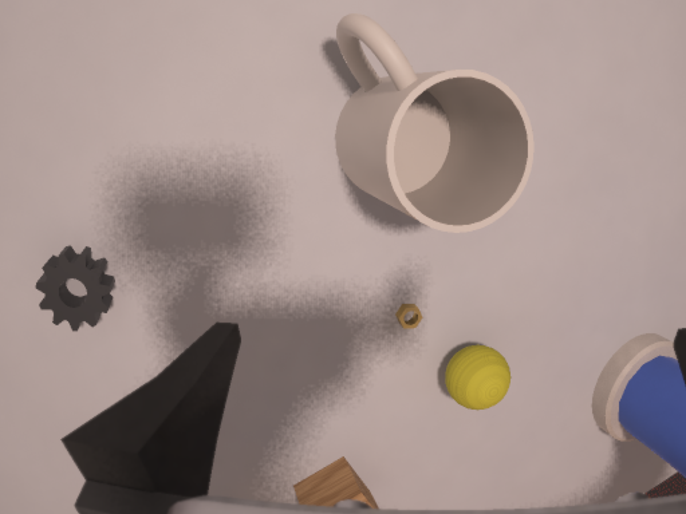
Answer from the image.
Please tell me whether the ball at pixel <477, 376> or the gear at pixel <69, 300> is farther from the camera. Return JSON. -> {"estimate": "ball"}
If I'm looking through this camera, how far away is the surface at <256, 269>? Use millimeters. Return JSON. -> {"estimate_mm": 288}
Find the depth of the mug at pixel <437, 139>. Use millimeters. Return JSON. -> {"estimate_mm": 289}
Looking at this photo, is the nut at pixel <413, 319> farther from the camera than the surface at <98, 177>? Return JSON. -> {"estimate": true}
